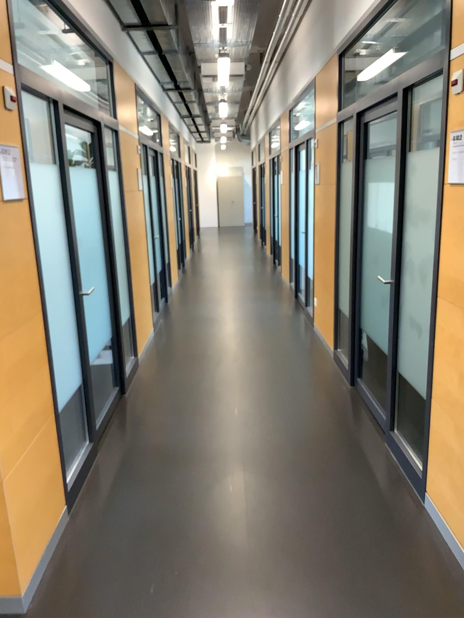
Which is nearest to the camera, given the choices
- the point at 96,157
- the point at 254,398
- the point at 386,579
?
the point at 386,579

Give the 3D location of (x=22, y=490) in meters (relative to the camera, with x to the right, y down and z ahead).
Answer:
(-0.84, 0.75, 2.08)

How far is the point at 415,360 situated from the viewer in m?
2.60

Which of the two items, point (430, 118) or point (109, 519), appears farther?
point (109, 519)

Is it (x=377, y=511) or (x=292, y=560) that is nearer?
(x=292, y=560)

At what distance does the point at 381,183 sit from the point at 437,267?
1.13m

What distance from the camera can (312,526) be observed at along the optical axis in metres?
2.47

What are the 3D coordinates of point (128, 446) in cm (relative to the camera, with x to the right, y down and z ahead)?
(-65, 91, 327)

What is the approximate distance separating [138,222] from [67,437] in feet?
8.20

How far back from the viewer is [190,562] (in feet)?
7.39

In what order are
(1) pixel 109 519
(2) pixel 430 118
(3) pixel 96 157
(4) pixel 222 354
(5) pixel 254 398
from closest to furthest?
(2) pixel 430 118 < (1) pixel 109 519 < (3) pixel 96 157 < (5) pixel 254 398 < (4) pixel 222 354

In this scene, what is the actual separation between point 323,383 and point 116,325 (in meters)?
1.81

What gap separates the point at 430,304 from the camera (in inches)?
93.3

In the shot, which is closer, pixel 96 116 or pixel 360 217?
pixel 96 116

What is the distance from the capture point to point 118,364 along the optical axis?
4320 mm

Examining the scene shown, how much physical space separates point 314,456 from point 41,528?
5.15ft

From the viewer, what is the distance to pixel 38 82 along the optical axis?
97.8 inches

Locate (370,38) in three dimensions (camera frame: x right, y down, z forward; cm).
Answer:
(91, -172, 338)

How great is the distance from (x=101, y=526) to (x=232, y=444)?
100 centimetres

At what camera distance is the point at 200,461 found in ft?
10.1

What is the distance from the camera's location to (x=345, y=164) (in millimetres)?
3953

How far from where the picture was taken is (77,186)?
3789mm

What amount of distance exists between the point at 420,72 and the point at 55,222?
1.93m
